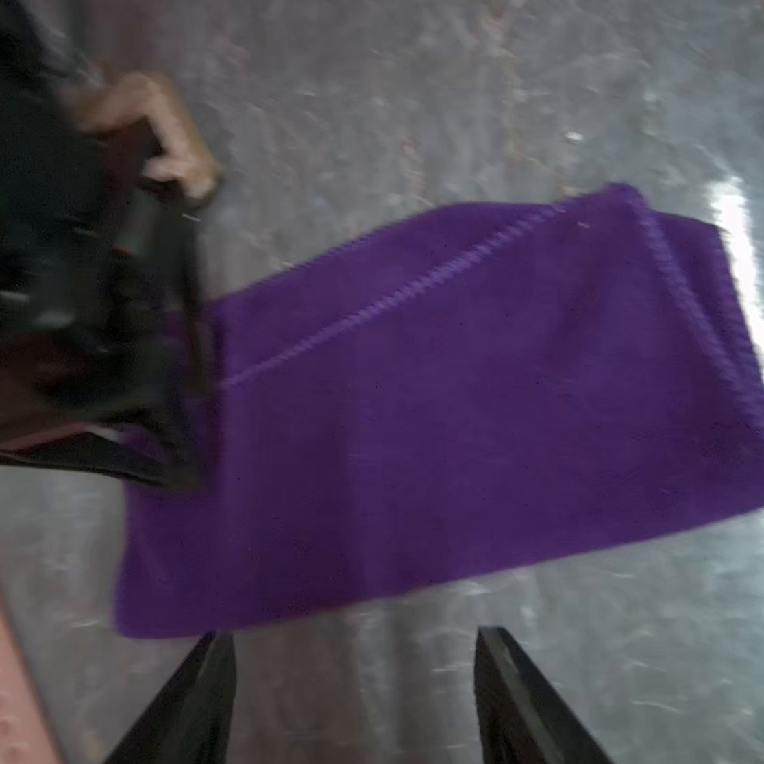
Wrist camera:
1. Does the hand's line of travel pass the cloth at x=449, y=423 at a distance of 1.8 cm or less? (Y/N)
N
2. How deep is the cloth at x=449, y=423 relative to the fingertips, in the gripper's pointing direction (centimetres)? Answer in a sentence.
The approach-axis offset between the TCP and the cloth at x=449, y=423 is 11.2 cm.
